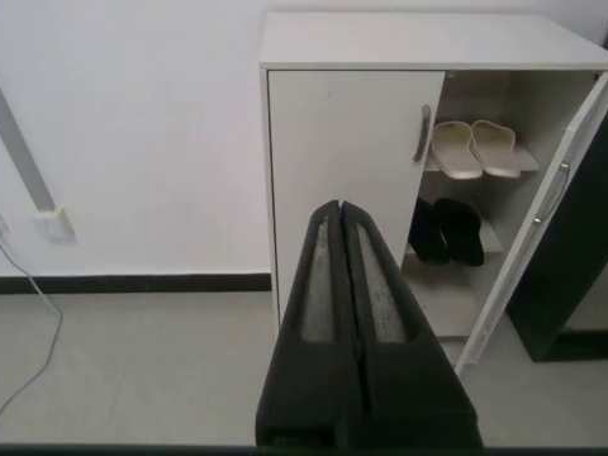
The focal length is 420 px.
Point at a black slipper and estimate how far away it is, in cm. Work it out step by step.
Location: (461, 222)
Endpoints: (443, 237), (479, 226)
Apparent size = √((479 − 443)² + (237 − 226)²) = 38 px
Physical size ≈ 8.9 cm
Depth = focal length × physical size ÷ apparent size = 420 × 8.9 ÷ 38 = 98.4 cm
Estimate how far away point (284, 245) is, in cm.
78.9
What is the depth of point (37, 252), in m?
1.188
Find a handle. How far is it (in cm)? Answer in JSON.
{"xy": [427, 109], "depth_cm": 62.4}
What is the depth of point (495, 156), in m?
0.816
